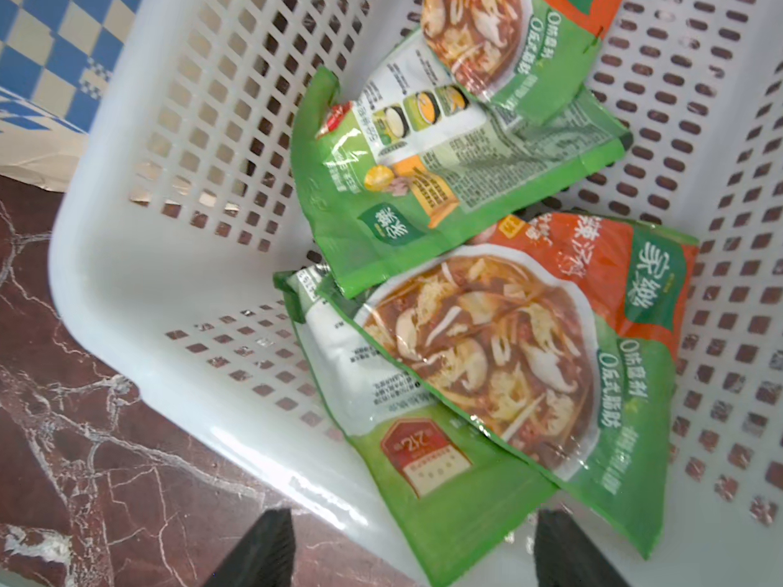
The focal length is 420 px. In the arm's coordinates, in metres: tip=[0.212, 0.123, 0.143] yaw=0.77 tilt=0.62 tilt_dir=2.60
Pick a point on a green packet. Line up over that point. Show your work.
Green packet: at (460, 492)
Going straight down, the gripper lands at: (435, 483)
Error right in the image ≈ 0.008 m
Error up in the image ≈ -0.002 m
Image right, in the arm's axes = (cos(yaw), sin(yaw)) = (cos(0.77), sin(0.77)) = (0.718, 0.696)
Image up, in the arm's axes = (-sin(yaw), cos(yaw)) = (-0.696, 0.718)
Move = error right · image right + error up · image up = 0.008 · (0.718, 0.696) + (-0.002) · (-0.696, 0.718) = (0.007, 0.004) m
Target = tip + move = (0.212, 0.123) + (0.007, 0.004) = (0.219, 0.127) m
Length of the move = √(0.007² + 0.004²) = 0.008 m
Lined up already (within 0.02 m)? 0.008 < 0.02, so yes
